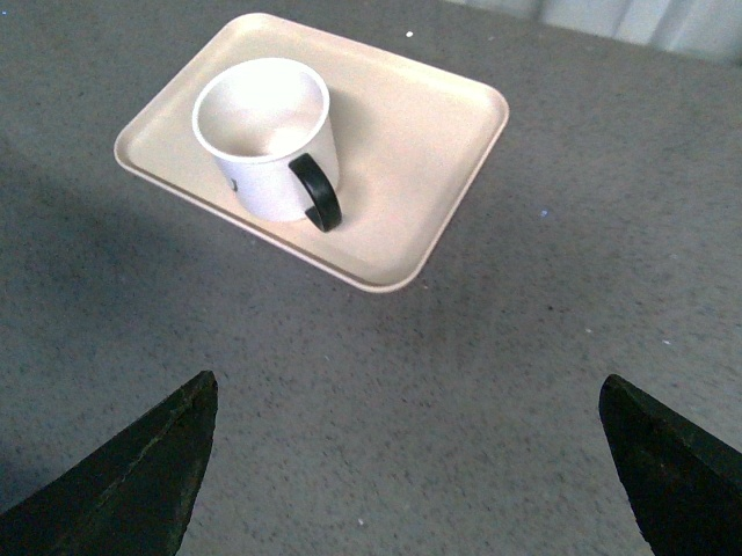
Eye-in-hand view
Q: Looking at the gripper camera image, is the mug narrower than 4 cm? Return a boolean.
A: false
Q: Ignoring left and right, is the mug up or down from the handle in the picture?
A: up
